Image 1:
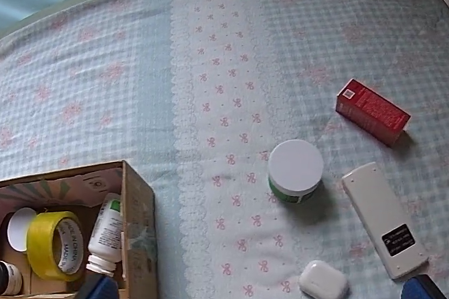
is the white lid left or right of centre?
right

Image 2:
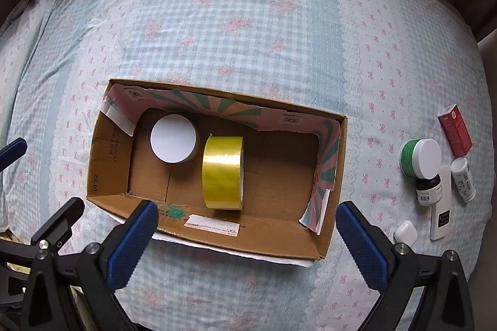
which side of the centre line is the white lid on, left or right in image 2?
left

